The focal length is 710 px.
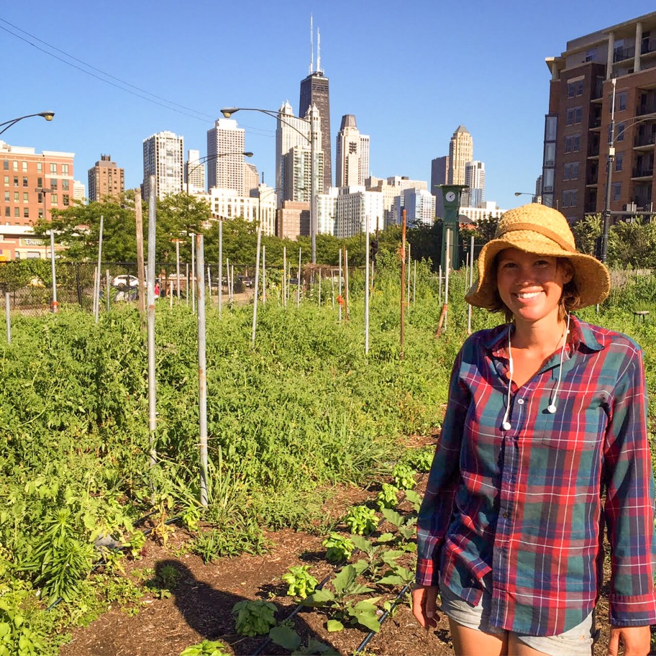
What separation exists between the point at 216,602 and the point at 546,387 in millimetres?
2888

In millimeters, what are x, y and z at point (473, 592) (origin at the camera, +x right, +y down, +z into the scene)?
(410, 743, 1999)

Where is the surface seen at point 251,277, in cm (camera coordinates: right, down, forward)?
(-413, -271, 3838)

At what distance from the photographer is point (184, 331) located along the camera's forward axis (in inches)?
311

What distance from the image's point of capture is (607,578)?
446 centimetres

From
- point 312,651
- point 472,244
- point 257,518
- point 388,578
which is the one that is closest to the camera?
point 312,651

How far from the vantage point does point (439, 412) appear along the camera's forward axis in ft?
29.3

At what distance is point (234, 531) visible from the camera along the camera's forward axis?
196 inches

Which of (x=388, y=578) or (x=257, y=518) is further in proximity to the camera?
(x=257, y=518)

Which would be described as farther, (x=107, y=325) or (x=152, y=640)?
(x=107, y=325)

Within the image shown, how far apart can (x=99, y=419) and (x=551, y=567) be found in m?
5.36

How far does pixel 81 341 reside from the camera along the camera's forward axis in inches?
262

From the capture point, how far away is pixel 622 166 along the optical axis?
48.2 metres

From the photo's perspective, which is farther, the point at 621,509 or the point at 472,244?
the point at 472,244

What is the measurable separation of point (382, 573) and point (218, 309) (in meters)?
10.6

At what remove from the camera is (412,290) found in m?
21.8

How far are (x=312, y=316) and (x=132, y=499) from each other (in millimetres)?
6132

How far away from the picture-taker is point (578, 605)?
192 cm

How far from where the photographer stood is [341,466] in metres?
6.38

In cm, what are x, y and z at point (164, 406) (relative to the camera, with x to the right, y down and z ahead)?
(-140, 68, 612)

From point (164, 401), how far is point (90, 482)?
1373 mm

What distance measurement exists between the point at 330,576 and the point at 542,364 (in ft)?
9.53

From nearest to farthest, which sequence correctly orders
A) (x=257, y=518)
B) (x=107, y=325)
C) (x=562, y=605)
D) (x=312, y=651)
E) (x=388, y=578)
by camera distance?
(x=562, y=605) < (x=312, y=651) < (x=388, y=578) < (x=257, y=518) < (x=107, y=325)
